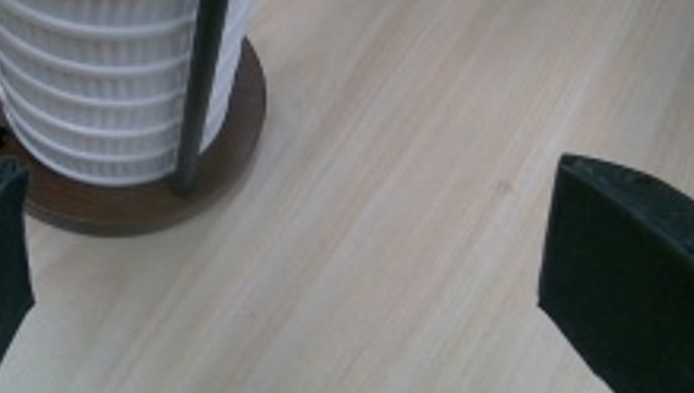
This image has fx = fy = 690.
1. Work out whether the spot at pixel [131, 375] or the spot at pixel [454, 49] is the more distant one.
the spot at pixel [454, 49]
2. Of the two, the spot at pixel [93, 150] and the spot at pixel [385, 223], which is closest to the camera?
the spot at pixel [93, 150]
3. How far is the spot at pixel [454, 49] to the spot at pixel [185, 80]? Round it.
around 16 cm
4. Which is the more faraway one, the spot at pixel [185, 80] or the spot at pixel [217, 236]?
the spot at pixel [217, 236]
